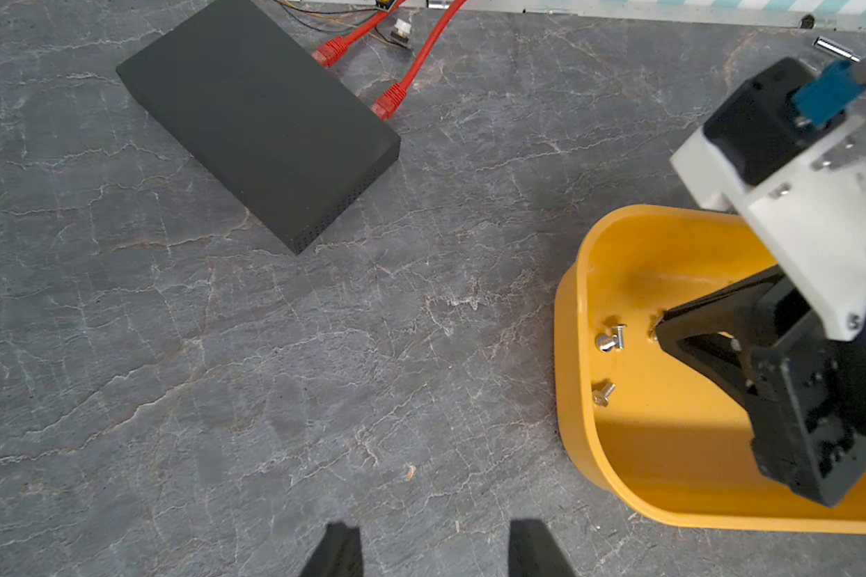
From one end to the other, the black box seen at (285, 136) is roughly 16.0 centimetres.
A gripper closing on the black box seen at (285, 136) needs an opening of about 10.1 centimetres.
